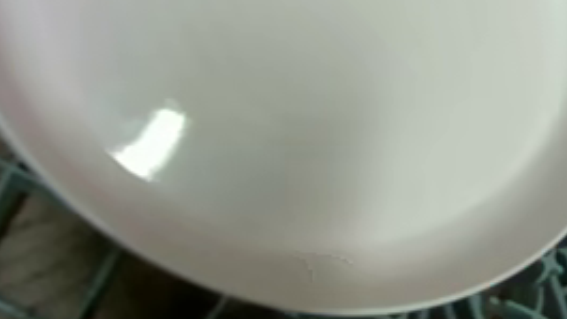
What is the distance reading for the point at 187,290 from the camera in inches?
10.08

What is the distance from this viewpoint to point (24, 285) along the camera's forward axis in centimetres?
24.5

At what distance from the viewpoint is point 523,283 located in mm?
284

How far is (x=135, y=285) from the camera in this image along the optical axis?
9.95 inches

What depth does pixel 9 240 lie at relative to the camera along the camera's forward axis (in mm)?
247

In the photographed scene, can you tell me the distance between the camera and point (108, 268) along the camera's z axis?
25.2 cm

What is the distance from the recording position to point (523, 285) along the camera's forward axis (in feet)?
0.933
